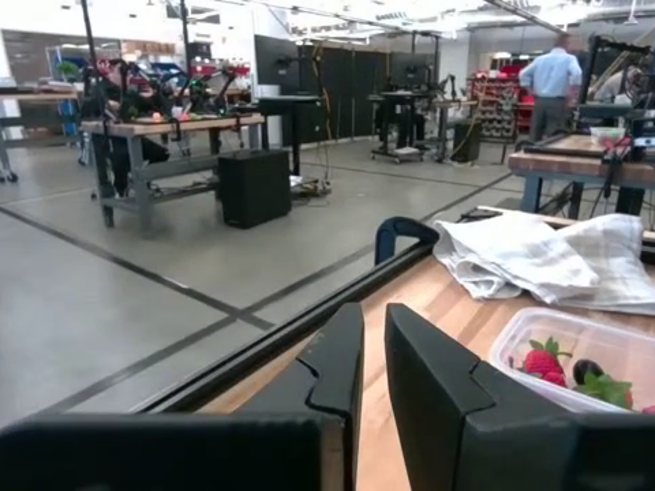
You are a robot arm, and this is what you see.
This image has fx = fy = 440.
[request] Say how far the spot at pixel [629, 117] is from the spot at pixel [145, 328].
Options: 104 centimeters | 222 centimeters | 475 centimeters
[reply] 222 centimeters
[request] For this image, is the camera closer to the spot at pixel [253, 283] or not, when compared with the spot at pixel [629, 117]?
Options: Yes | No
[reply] No
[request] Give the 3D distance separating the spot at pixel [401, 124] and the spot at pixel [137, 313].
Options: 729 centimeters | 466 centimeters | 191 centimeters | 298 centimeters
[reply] 466 centimeters
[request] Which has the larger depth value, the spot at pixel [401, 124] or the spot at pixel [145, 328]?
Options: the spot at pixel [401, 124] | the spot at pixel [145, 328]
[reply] the spot at pixel [401, 124]
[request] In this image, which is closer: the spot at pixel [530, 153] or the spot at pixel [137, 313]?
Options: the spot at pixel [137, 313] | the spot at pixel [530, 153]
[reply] the spot at pixel [530, 153]
